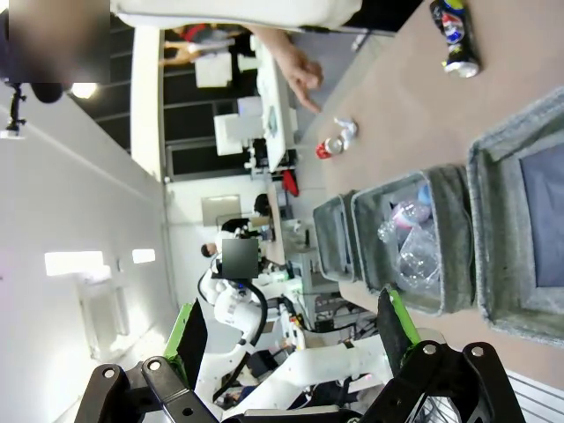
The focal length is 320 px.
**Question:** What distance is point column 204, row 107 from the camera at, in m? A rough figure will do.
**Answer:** 5.76 metres

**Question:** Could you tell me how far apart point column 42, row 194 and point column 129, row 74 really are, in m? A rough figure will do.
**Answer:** 4.17 metres

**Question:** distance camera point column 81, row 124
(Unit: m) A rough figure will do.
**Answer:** 2.71 metres

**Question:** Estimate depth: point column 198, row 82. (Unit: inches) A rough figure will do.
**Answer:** 214 inches

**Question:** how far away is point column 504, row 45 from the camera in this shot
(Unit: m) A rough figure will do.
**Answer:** 0.29 metres

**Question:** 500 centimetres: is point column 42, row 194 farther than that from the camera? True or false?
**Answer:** false

